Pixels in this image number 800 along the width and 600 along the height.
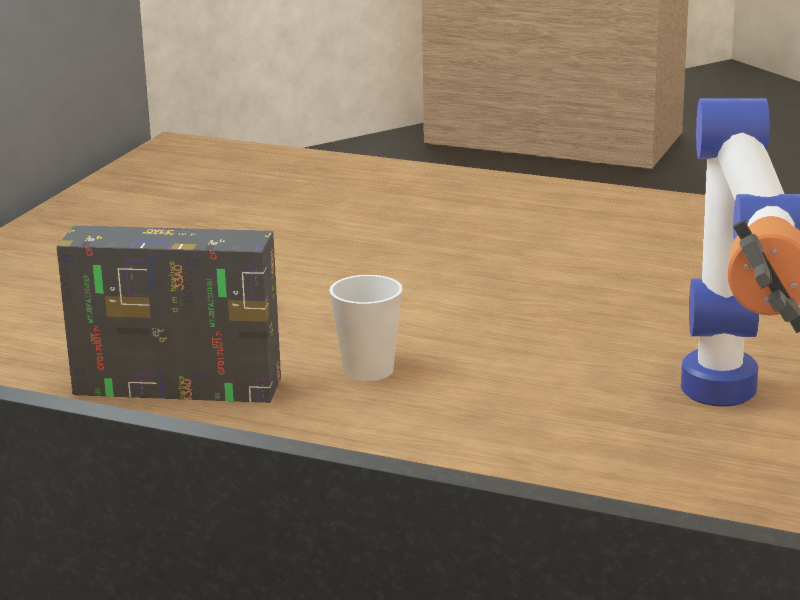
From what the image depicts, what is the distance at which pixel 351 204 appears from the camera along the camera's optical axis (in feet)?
7.67

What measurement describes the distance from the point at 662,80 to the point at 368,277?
10.606 feet

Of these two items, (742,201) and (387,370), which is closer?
(742,201)

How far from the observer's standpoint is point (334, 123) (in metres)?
5.25

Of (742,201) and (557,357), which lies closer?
(742,201)

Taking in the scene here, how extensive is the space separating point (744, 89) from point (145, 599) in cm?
465.1

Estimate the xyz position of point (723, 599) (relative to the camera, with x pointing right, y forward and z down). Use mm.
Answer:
(211, 1119, 196)

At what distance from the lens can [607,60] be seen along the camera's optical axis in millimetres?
4895

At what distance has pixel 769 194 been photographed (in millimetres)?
1647

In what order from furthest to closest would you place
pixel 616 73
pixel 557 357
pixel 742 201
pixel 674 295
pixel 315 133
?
pixel 315 133 → pixel 616 73 → pixel 674 295 → pixel 557 357 → pixel 742 201

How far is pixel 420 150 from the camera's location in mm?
5170

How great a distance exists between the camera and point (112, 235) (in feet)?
5.83

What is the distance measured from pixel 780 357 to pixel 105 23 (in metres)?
1.16

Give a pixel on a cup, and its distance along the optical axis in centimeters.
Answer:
[367,324], 180.5 centimeters

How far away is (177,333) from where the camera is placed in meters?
1.78

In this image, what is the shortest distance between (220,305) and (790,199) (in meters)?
0.58

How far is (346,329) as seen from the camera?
1816 millimetres

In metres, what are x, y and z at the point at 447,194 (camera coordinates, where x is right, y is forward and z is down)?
(0.066, 2.368, -0.146)
